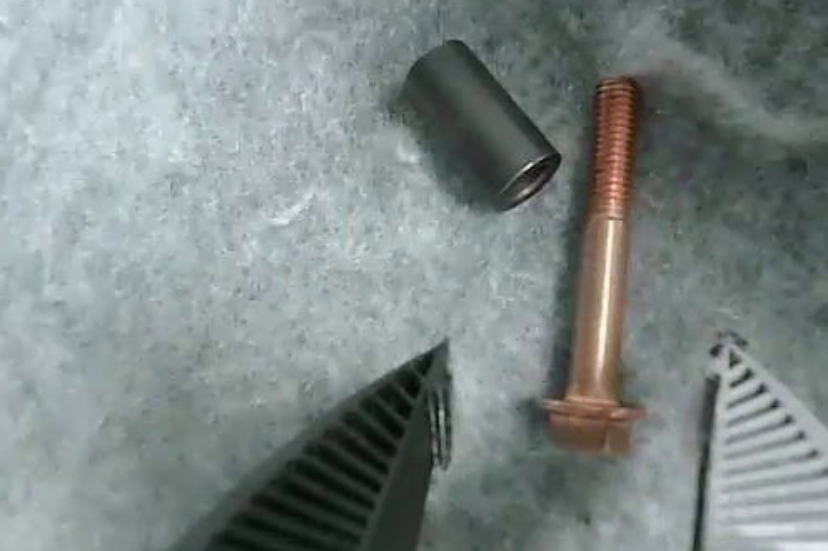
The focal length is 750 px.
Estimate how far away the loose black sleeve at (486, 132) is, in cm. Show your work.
Physical span ≈ 3.6 cm
Edge pixels: (422, 59), (537, 191)
Span in the image = √((537 − 422)² + (191 − 59)²) = 175 px
Distance from the camera = focal length × physical span ÷ span in the image = 750 × 3.6 ÷ 175 = 15.4 cm
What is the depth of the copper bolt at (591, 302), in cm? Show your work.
Physical span ≈ 6.1 cm
Edge pixels: (591, 449), (593, 147)
Span in the image = √((593 − 591)² + (449 − 147)²) = 302 px
Distance from the camera = focal length × physical span ÷ span in the image = 750 × 6.1 ÷ 302 = 15.1 cm
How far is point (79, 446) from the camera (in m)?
0.19
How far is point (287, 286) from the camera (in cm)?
17.5
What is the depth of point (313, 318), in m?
0.17
